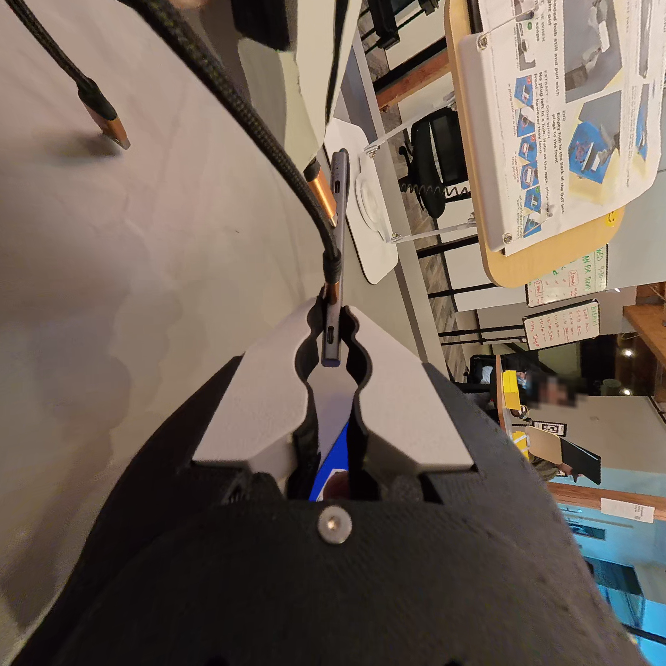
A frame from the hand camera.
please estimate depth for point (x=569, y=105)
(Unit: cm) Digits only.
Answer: 32.8
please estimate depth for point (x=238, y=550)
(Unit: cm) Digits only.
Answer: 4.6
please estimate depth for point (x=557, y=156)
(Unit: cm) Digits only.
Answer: 34.2
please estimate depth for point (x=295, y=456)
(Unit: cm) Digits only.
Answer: 7.0
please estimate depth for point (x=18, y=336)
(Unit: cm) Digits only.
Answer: 11.5
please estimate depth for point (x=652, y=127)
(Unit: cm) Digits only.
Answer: 42.7
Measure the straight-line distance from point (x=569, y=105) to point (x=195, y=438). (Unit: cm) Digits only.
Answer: 49.9
